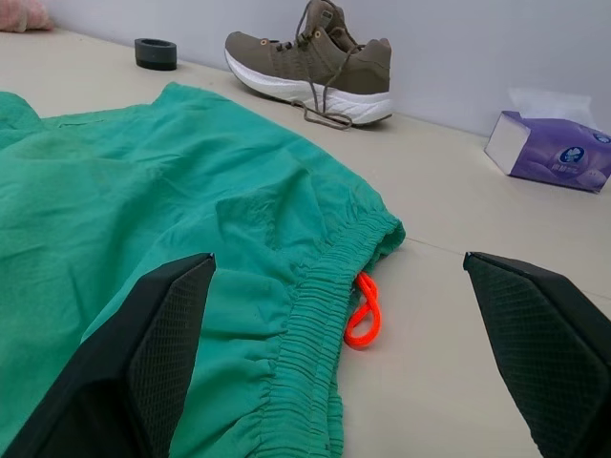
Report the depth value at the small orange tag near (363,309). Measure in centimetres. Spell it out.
Twenty centimetres.
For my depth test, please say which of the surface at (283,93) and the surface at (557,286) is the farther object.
The surface at (283,93).
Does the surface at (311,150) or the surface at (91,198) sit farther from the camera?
The surface at (311,150).
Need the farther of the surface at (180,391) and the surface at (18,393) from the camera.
The surface at (18,393).
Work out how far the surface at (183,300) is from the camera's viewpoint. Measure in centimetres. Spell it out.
Eight centimetres.
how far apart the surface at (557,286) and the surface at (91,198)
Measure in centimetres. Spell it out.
Twenty-two centimetres.
